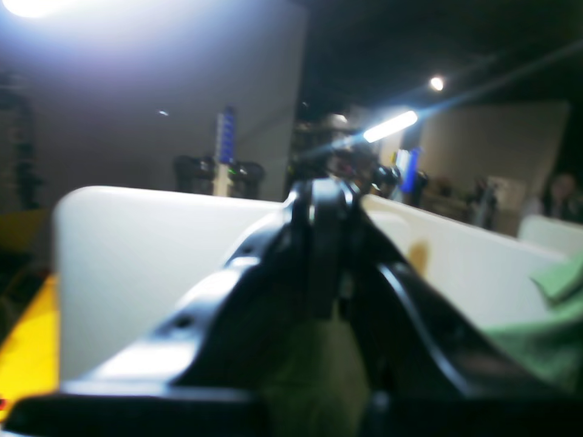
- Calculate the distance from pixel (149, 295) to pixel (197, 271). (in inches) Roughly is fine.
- 4 inches.
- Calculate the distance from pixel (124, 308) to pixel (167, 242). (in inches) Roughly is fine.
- 6 inches.
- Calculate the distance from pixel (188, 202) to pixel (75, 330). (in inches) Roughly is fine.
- 12 inches.
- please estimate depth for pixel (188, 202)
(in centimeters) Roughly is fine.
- 60 centimeters.
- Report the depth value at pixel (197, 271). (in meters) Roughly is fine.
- 0.63 meters.
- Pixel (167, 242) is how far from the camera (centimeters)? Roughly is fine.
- 61 centimeters.
